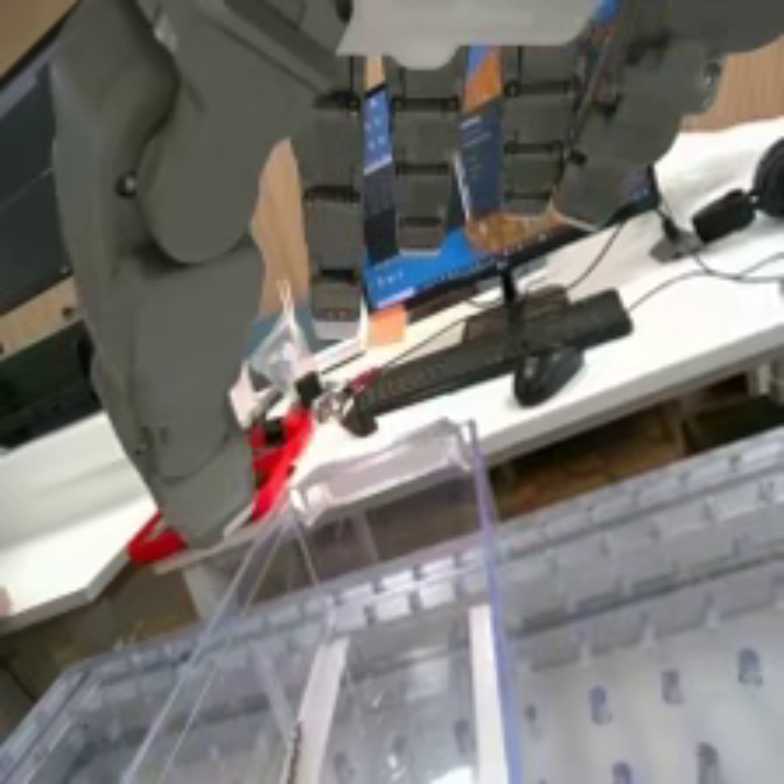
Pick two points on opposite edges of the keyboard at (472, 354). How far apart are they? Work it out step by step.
Physical span ≈ 43.6 cm
Opposite edges: (355, 400), (617, 300)
Span in pixels = √((617 − 355)² + (400 − 300)²) = 280 px
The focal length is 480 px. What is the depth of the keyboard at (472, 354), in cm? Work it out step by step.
Depth = focal length × physical span / span in pixels = 480 × 43.6 / 280 = 74.7 cm
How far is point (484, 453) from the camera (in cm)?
56.9
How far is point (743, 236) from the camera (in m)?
0.80
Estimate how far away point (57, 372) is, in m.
0.93
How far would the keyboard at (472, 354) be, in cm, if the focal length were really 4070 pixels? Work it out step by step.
Depth = focal length × physical span / span in pixels = 4070 × 43.6 / 280 = 633.8 cm
